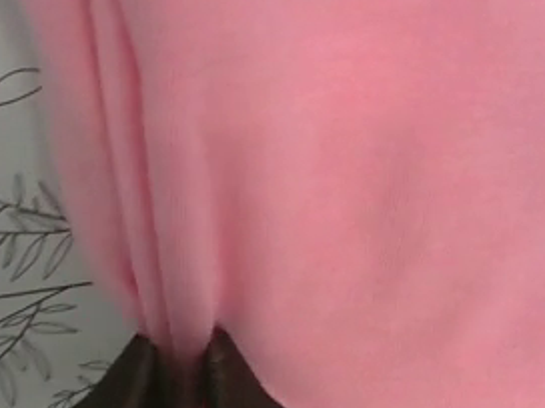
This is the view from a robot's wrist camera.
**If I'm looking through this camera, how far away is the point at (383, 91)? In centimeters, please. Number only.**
14.7

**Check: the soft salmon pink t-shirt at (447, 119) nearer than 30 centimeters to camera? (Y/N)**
Y

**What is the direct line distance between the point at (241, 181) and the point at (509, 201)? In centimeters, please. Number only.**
6.3

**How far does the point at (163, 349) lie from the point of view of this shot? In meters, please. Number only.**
0.137

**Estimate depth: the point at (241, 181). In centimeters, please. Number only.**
13.6

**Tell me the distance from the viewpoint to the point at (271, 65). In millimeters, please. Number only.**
133

